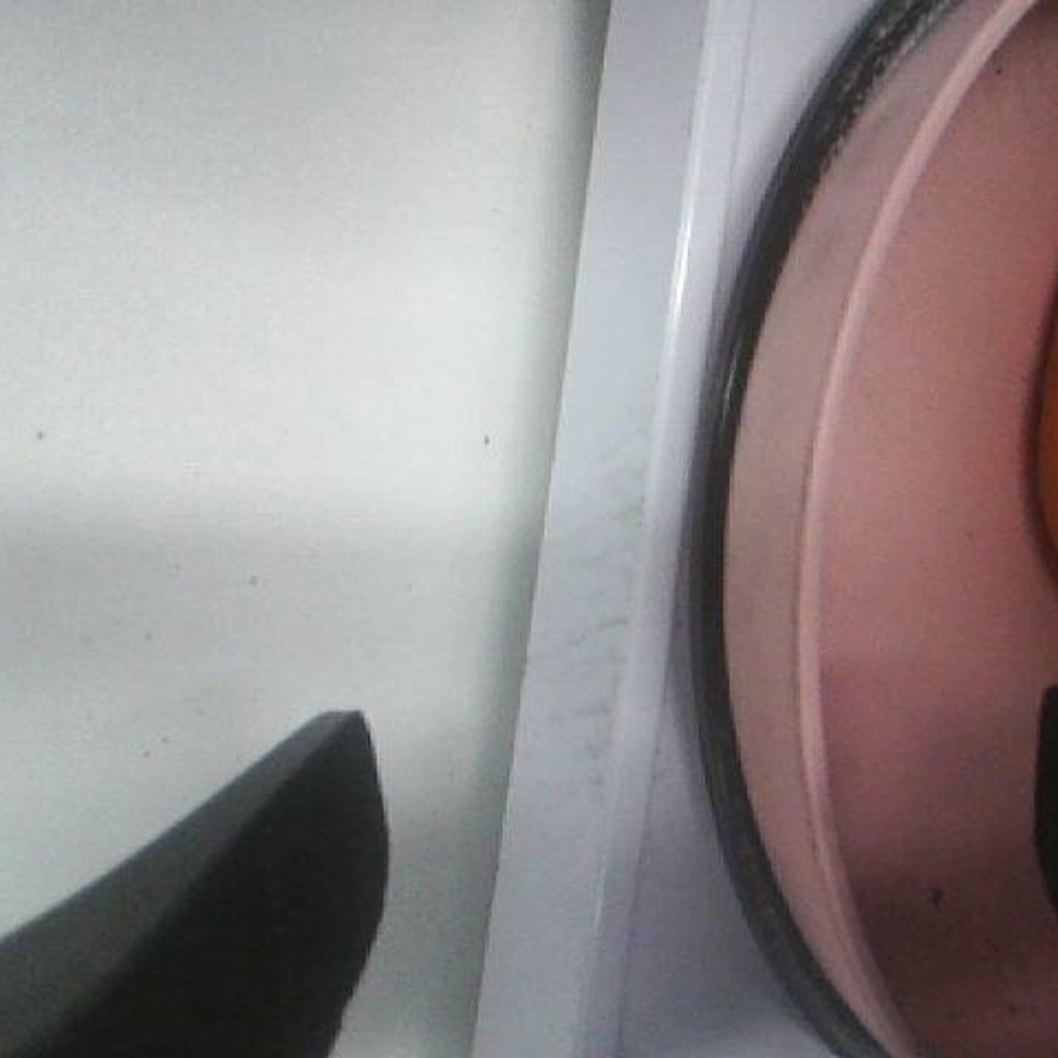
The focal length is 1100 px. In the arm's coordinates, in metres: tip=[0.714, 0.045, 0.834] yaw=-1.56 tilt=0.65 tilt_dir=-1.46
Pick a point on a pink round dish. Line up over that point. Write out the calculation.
Pink round dish: at (902, 618)
Where the gripper would land: (385, 559)
Gap right in the picture ≈ 0.064 m
Gap up in the picture ≈ -0.008 m
Picture right, in the arm's axes = (cos(yaw), sin(yaw)) = (cos(-1.56), sin(-1.56)) = (0.011, -1.000)
Picture up, in the arm's axes = (-sin(yaw), cos(yaw)) = (1.000, 0.011)
Move = gap right × picture right + gap up × picture up = 0.064 × (0.011, -1.000) + (-0.008) × (1.000, 0.011) = (-0.007, -0.064) m
New position = tip + move = (0.714, 0.045) + (-0.007, -0.064) = (0.707, -0.019) m
Length of the move = √((-0.007)² + (-0.064)²) = 0.064 m
Already lined up (within 0.02 m)? 0.064 ≥ 0.02, so no
